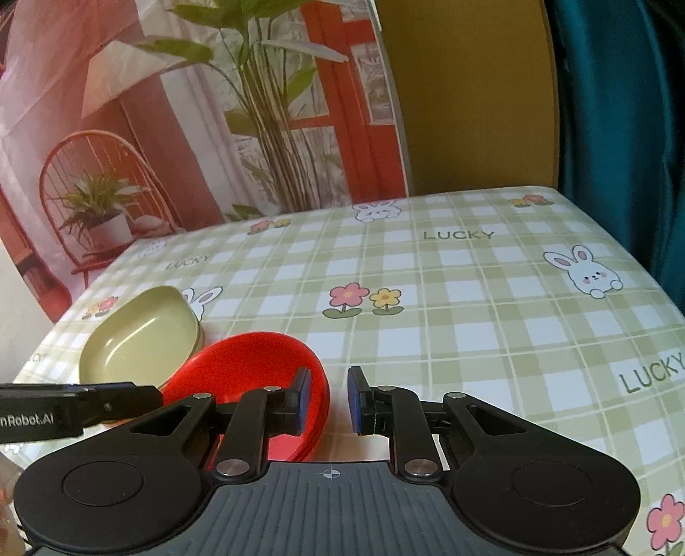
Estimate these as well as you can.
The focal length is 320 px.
Is the spot at pixel (278, 397) in front of the green plates at (141, 338), as seen from the camera? (yes/no)
Answer: yes
Where along the depth axis is the red bowls at (253, 364), counting from the camera? (in centimeters)
Answer: 20.1
Tell me: the spot at pixel (376, 204) or the table at (471, 300), which is nearer the camera?
Answer: table at (471, 300)
Estimate how far from the lens the spot at pixel (545, 268) is. (in centimeters)
Answer: 28.8
Compare the spot at pixel (148, 383) with the spot at pixel (256, 179): which one is closer to the camera?
Answer: spot at pixel (148, 383)
Estimate how far from the lens the spot at pixel (373, 69) is. (in centimeters)
Answer: 41.6
How far is the spot at pixel (275, 149) from me, looking through this camera? (in centimeters)
Answer: 53.9
